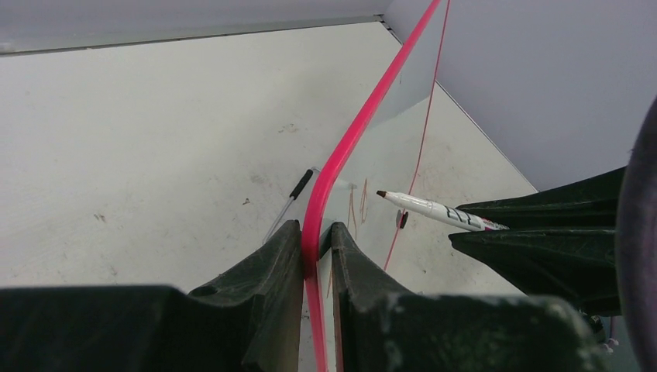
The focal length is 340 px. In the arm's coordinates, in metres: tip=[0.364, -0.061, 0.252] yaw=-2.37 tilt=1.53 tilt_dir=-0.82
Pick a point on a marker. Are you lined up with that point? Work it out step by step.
Marker: at (431, 209)
Spot straight below the gripper: (315, 228)
Error right in the image ~ 0.074 m
Error up in the image ~ 0.034 m
Image right, in the arm's axes = (cos(yaw), sin(yaw)) = (cos(-2.37), sin(-2.37)) = (-0.717, -0.697)
Image up, in the arm's axes = (-sin(yaw), cos(yaw)) = (0.697, -0.717)
Move = error right * image right + error up * image up = 0.074 * (-0.717, -0.697) + 0.034 * (0.697, -0.717) = (-0.029, -0.076) m
New position = tip + move = (0.364, -0.061) + (-0.029, -0.076) = (0.335, -0.137) m
Distance to move = sqrt((-0.029)**2 + (-0.076)**2) = 0.081 m
Lined up (within 0.02 m)? 0.081 >= 0.02, so no
